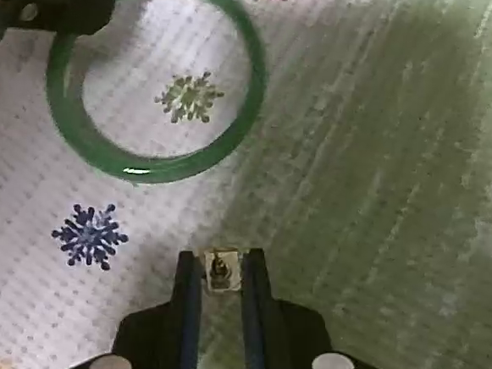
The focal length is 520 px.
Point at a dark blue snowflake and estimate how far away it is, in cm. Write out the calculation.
Position in the image: (90, 234)
Endpoints: (90, 206), (90, 266)
Apparent span = 266 - 206 = 60 px
Actual span: about 1.9 cm
Distance = focal length * actual span / apparent span = 520 * 1.9 / 60 = 16.5 cm
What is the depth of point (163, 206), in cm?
16.2
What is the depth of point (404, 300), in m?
0.143
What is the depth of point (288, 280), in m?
0.149
